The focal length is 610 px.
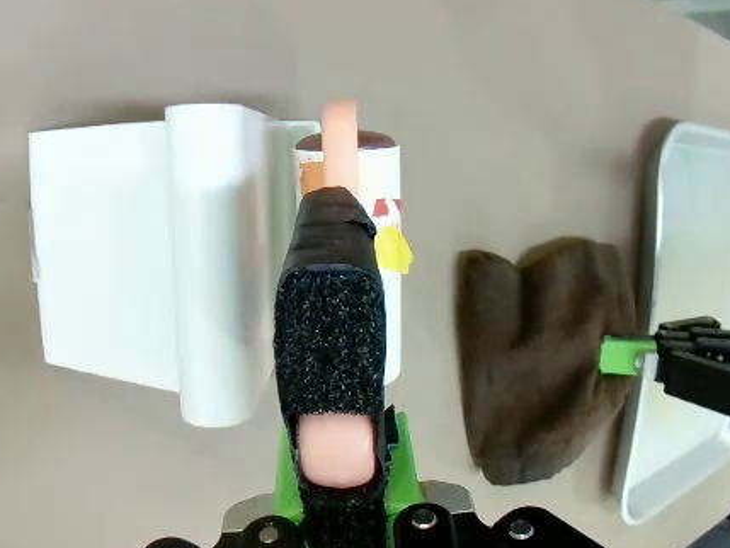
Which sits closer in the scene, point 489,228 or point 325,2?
point 325,2

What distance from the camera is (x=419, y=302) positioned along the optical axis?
0.364 meters

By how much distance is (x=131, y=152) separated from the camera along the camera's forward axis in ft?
0.692

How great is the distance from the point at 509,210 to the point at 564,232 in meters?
0.061

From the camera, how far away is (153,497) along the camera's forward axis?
291mm

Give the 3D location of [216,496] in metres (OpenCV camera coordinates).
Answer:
(-0.079, 0.121, 0.311)

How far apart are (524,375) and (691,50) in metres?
0.372

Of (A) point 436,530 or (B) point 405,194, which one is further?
(B) point 405,194

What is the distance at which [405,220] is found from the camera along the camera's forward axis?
1.147 feet

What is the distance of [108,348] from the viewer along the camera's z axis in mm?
231

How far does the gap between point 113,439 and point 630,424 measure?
1.422ft

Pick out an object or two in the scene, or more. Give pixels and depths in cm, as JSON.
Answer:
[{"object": "stand", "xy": [148, 259], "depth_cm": 21.3}]

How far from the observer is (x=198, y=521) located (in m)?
0.307

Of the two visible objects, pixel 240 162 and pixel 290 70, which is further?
pixel 290 70

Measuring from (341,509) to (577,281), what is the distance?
1.046ft

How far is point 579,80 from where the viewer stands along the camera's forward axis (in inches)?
16.46

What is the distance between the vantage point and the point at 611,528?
0.559 metres

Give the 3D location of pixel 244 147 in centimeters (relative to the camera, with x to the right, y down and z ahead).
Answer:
(-3.9, -4.2, 19.4)
